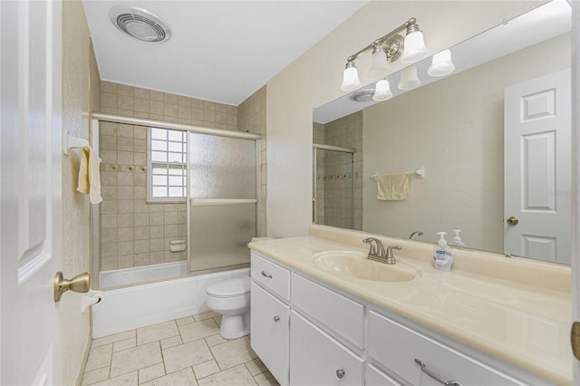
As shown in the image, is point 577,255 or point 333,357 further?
point 333,357

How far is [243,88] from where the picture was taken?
289cm

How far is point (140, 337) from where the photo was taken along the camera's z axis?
6.71 ft

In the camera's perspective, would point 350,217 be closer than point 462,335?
No

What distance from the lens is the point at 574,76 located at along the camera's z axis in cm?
35

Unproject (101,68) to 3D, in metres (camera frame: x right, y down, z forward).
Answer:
(-1.85, -1.22, 2.43)

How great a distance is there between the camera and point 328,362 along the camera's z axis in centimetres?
104

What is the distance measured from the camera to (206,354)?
183 centimetres

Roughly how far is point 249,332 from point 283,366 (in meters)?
0.85

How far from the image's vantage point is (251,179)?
2889mm

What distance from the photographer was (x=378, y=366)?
835 millimetres

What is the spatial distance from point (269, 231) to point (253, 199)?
43 cm

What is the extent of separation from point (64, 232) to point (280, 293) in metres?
1.07

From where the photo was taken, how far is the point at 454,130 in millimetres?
1188

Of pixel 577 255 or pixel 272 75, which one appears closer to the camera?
pixel 577 255

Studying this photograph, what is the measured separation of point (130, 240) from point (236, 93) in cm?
210

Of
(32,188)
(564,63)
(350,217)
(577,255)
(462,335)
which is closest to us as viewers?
(577,255)

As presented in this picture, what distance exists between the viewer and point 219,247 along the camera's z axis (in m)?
2.63

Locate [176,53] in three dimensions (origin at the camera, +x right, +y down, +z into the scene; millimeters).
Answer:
(-994, -1216, 2168)

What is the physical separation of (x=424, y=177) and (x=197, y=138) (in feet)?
7.01

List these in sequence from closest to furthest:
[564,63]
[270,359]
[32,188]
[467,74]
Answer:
[32,188], [564,63], [467,74], [270,359]

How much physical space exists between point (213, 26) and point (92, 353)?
2.57 metres

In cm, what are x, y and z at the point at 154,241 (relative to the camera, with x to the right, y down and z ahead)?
(-159, 57, 292)
